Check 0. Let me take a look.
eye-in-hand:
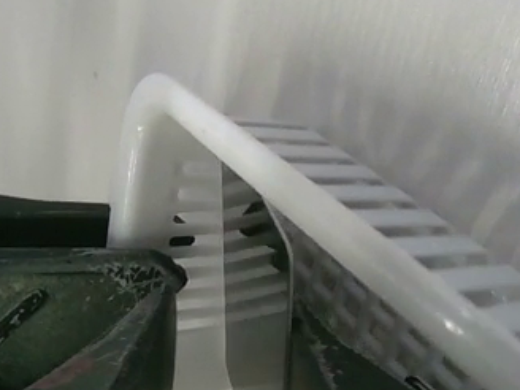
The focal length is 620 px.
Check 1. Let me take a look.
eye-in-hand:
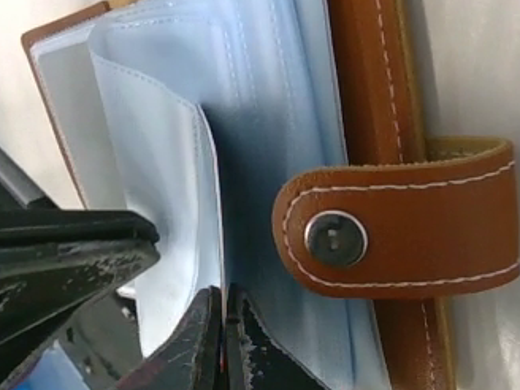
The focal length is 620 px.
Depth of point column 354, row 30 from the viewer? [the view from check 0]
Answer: 143 millimeters.
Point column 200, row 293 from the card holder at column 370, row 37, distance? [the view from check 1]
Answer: 64 millimeters.
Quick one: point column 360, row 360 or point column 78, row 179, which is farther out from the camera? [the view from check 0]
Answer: Point column 78, row 179.
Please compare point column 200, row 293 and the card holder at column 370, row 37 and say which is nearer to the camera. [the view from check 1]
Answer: The card holder at column 370, row 37.
